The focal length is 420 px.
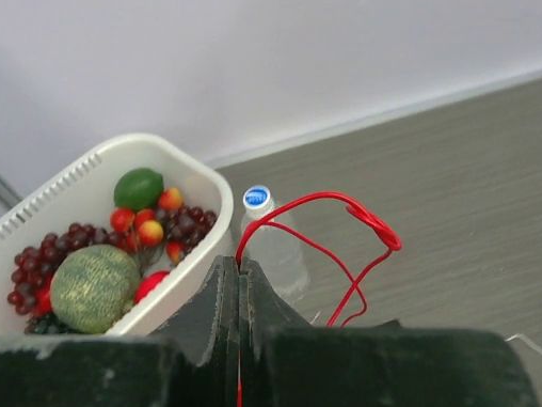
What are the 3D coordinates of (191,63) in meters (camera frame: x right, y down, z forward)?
(-0.124, -0.216, 0.648)

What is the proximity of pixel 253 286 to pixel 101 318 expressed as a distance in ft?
1.580

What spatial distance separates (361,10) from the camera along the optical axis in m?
0.647

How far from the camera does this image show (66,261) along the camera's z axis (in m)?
0.541

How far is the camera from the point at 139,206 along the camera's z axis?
25.56 inches

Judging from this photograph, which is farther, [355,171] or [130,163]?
[355,171]

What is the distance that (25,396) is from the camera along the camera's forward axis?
30 millimetres

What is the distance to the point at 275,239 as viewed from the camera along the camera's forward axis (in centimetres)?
47.5

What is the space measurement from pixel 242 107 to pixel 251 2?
17.5 centimetres

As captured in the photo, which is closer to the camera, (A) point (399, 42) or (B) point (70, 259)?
(B) point (70, 259)

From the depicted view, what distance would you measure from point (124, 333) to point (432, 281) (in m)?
0.401

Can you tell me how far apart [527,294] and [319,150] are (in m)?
0.386

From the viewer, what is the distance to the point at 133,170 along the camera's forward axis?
65.7 cm

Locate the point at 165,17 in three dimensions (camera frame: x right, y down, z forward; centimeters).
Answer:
(-14.9, -26.2, 58.9)

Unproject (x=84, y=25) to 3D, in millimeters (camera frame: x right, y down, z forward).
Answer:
(-259, -248, 572)

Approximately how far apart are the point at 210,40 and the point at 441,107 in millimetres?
430

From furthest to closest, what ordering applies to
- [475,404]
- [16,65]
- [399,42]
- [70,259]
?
[399,42] → [16,65] → [70,259] → [475,404]

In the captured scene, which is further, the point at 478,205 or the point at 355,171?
the point at 355,171

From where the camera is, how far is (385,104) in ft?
2.593

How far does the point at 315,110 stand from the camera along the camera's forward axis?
765 mm

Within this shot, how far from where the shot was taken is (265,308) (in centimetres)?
9.5

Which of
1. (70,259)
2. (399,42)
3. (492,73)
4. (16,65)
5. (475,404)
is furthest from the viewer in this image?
(492,73)

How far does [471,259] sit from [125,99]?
1.870ft
